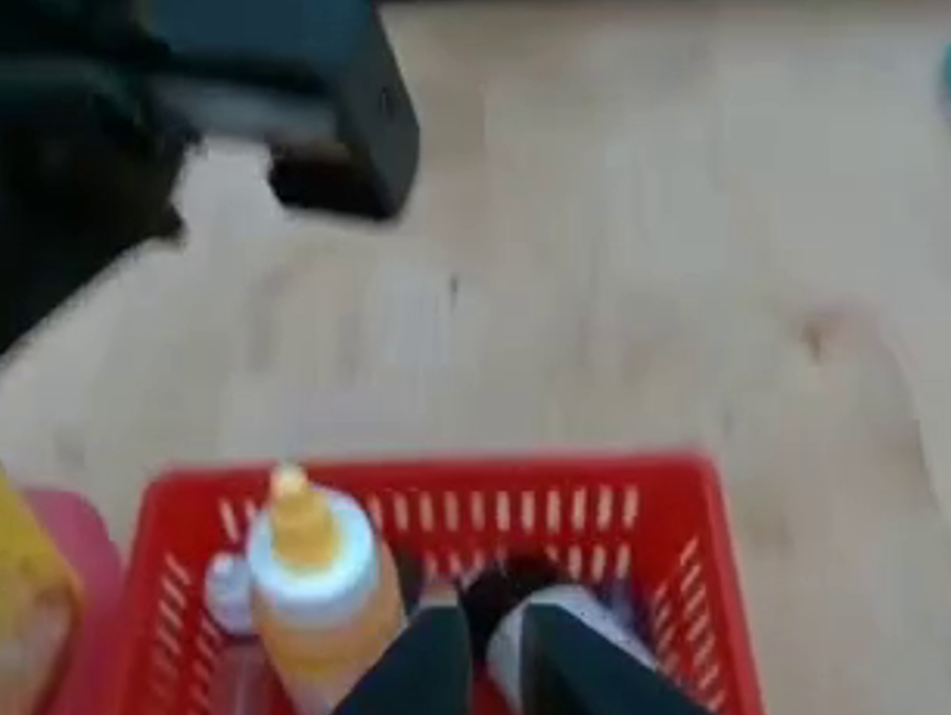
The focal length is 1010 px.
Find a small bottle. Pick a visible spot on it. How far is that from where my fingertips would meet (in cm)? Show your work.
Where the fingertips would meet: at (484, 640), depth ≈ 11.0 cm
Small bottle: at (315, 558), depth ≈ 20.0 cm
Ahead = object depth − fingertip depth = 20.0 − 11.0 = 9.0 cm
Right of the fingertips ≈ -2.5 cm
Down from the fingertips ≈ 0.0 cm
Distance = √(ahead² + right² + down²) = √(9.0² + (-2.5)² + 0.0²) = 9.3 cm
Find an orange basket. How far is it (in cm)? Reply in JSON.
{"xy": [620, 517], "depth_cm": 27.5}
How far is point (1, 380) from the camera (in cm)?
37.3
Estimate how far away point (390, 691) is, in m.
0.083
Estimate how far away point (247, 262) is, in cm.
39.5
